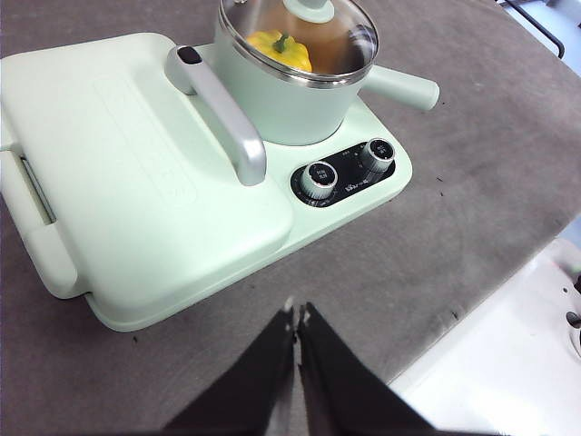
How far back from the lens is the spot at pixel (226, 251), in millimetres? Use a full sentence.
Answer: In this image, the depth of the spot at pixel (226, 251) is roughly 312 mm.
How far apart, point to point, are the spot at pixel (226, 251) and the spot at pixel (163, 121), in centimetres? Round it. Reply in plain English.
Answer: Straight-line distance, the spot at pixel (226, 251) to the spot at pixel (163, 121): 13 cm.
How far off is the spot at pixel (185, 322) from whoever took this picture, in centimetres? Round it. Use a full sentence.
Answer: Looking through the camera, the spot at pixel (185, 322) is about 36 cm away.
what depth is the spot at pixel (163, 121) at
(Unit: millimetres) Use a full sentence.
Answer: The range from the camera to the spot at pixel (163, 121) is 354 mm.
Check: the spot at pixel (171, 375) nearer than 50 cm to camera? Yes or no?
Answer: yes
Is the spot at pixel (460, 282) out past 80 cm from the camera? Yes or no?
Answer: no
